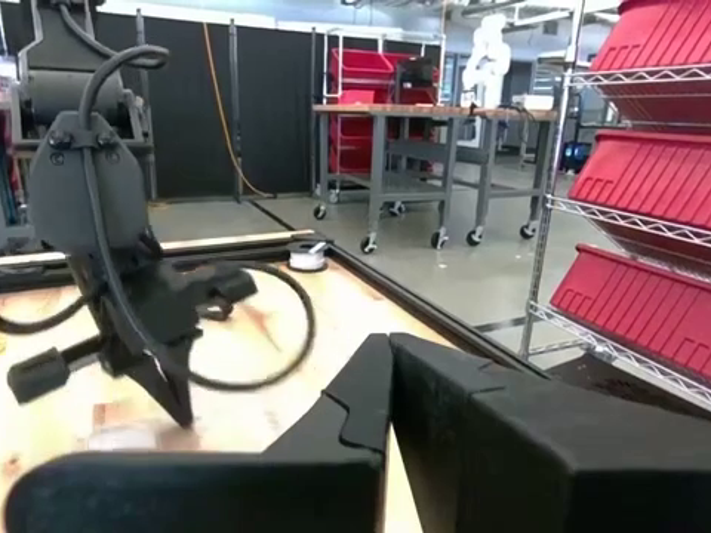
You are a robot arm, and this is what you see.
From this vantage point, how far off is the surface at 313,249?
=> Around 75.9 centimetres.
Assess if the surface at 58,200 is at a larger distance from the camera than the surface at 215,205. Reply YES or NO.
=> NO.
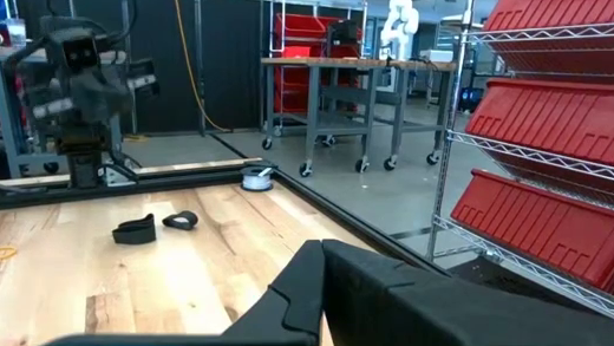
From this vantage point, how far off is the surface at 520,132?
=> Around 121.6 centimetres.
Assess if the surface at 549,117 is at a larger distance from the camera than the surface at 383,138. Reply YES or NO.
=> NO.
